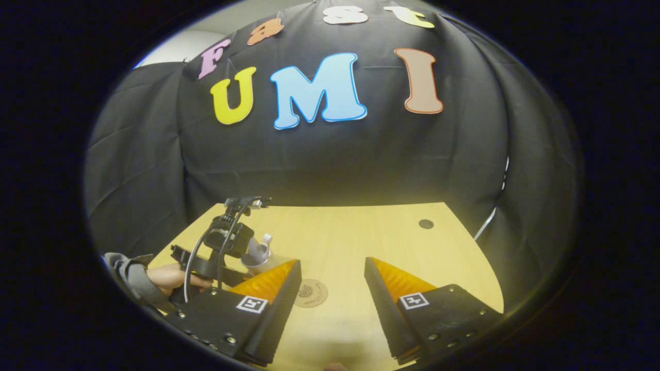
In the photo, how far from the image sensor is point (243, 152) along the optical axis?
0.68 meters

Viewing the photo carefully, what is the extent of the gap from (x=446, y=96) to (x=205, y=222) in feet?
3.71

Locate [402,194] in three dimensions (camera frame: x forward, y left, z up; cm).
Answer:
(61.1, -28.6, -1.7)

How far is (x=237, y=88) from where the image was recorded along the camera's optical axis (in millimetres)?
541

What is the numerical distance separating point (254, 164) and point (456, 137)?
0.84 meters

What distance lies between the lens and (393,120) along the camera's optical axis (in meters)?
0.47

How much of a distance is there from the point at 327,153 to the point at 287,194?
28.2 centimetres

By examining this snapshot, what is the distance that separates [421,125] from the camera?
0.46m

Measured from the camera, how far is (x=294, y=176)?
2.206 ft

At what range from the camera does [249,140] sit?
0.65 metres

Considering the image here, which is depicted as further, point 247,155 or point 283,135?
point 247,155

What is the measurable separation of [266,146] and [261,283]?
65.5cm

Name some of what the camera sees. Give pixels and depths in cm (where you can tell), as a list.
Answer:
- grey sleeve (139,280)
- coaster (311,292): 30.5 cm
- cup (256,256): 31.8 cm
- yellow wooden table (361,232): 50.8 cm

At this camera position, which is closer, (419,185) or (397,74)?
(397,74)

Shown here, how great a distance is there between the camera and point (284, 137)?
60.3 centimetres

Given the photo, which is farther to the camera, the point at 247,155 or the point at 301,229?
the point at 247,155

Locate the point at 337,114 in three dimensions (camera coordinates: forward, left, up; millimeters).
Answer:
(498, -24, 288)

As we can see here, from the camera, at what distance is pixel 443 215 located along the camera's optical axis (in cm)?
51.1
